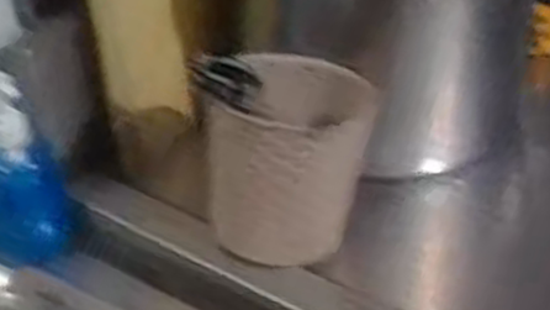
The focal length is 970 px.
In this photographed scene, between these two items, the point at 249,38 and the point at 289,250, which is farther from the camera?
the point at 249,38

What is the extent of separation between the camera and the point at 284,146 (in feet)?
2.497

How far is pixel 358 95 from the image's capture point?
0.866 m

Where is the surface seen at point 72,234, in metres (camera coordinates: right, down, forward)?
(-0.181, 0.070, 0.862)

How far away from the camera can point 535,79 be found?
1141 mm

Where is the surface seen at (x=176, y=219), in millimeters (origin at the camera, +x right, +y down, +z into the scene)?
(-89, 58, 881)

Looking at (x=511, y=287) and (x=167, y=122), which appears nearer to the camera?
(x=511, y=287)

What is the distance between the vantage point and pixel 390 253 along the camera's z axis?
33.47 inches

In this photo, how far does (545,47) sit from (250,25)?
37.0cm

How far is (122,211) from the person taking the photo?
2.910ft

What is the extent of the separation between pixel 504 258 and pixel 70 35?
0.437 m

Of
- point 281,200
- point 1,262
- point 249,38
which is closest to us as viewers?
point 281,200

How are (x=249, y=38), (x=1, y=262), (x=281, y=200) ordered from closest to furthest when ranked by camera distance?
(x=281, y=200) < (x=1, y=262) < (x=249, y=38)

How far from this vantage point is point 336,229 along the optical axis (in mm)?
813

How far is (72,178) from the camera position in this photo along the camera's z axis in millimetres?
891

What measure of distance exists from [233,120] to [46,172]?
18.7cm

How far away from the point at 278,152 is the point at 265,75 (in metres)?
0.093

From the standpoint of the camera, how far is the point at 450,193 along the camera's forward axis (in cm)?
92.8

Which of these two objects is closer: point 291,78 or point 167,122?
point 291,78

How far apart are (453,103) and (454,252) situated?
16.8 centimetres

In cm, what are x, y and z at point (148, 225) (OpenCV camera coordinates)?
(-11.5, 6.4, 87.7)

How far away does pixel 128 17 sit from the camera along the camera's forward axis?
3.057 feet

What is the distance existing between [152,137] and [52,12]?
161mm
